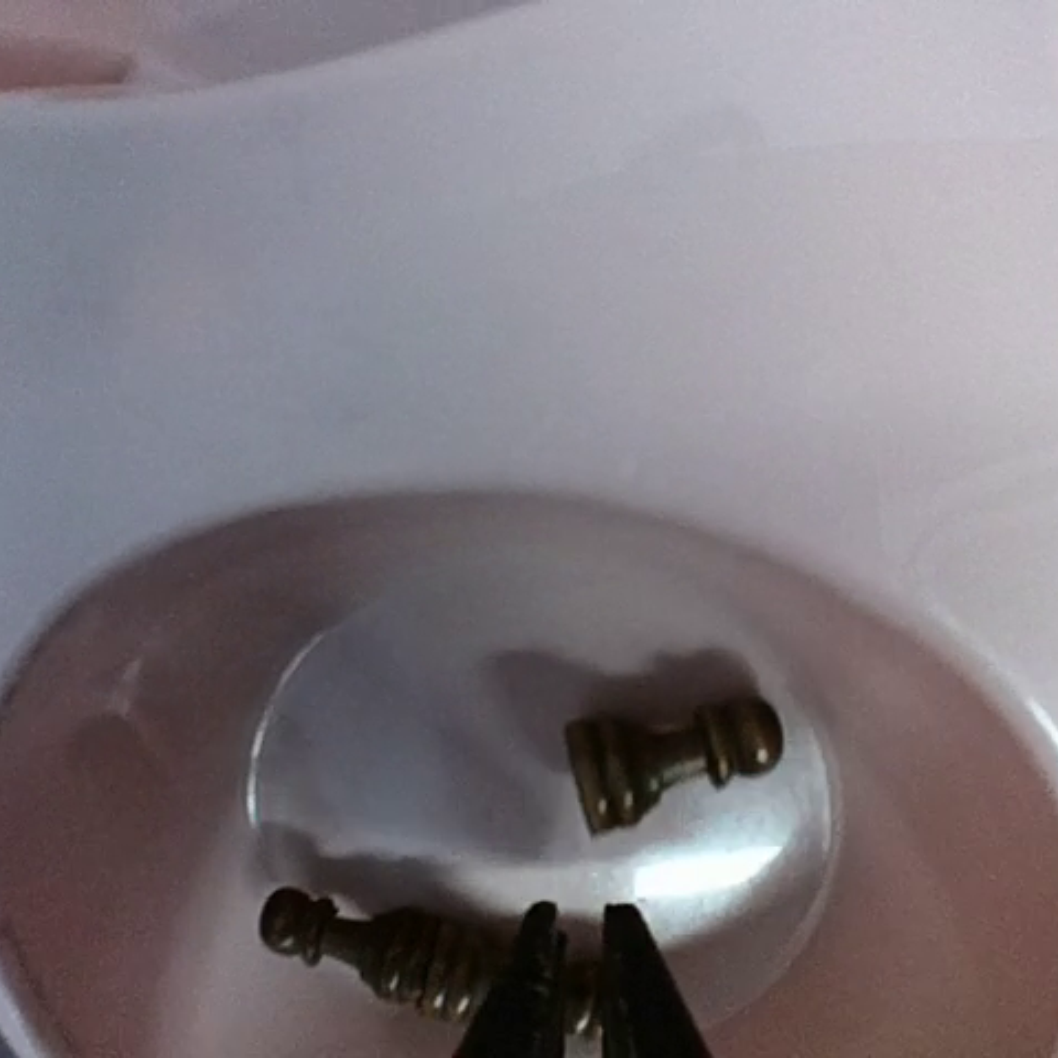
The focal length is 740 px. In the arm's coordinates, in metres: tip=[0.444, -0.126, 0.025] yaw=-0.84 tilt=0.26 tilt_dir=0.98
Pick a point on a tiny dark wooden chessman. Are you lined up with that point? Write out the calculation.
Tiny dark wooden chessman: pixel (624, 761)
Spot straight below the gripper: (589, 901)
Offset right in the picture ≈ 0.004 m
Offset up in the picture ≈ 0.026 m
Picture right, in the arm's axes = (cos(yaw), sin(yaw)) = (cos(-0.84), sin(-0.84)) = (0.667, -0.745)
Picture up, in the arm's axes = (-sin(yaw), cos(yaw)) = (0.745, 0.667)
Move = offset right × picture right + offset up × picture up = 0.004 × (0.667, -0.745) + 0.026 × (0.745, 0.667) = (0.022, 0.014) m
Target = tip + move = (0.444, -0.126) + (0.022, 0.014) = (0.466, -0.112) m
Distance to move = √(0.022² + 0.014²) = 0.026 m
Lined up (within 0.02 m)? 0.026 ≥ 0.02, so no
